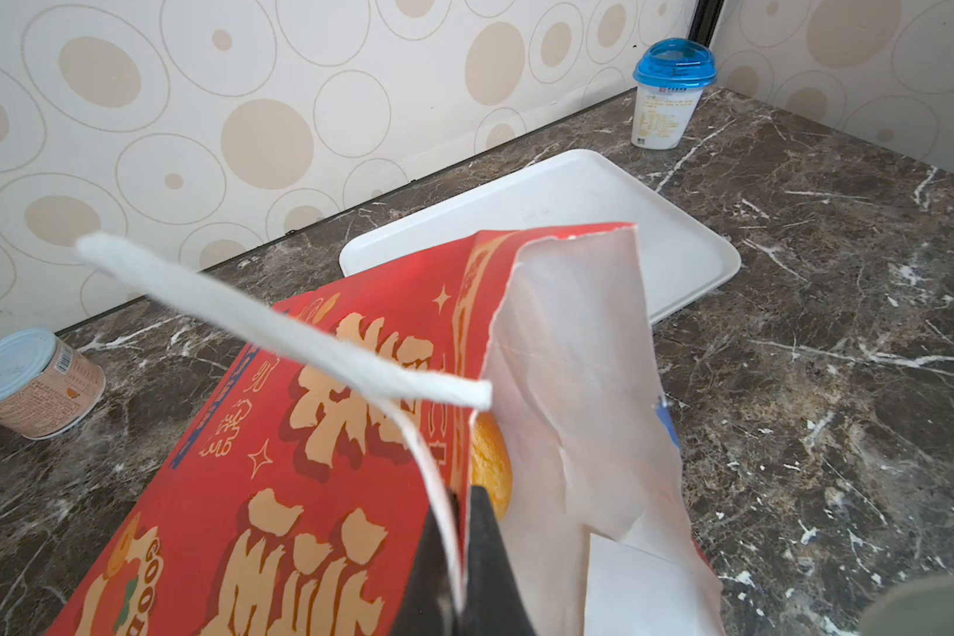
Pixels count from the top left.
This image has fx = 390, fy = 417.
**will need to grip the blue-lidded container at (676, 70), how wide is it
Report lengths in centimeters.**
9.1

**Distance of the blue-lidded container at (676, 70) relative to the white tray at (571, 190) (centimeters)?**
18.6

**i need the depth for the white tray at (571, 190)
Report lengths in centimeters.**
52.1

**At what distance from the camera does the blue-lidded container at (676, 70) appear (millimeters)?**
495

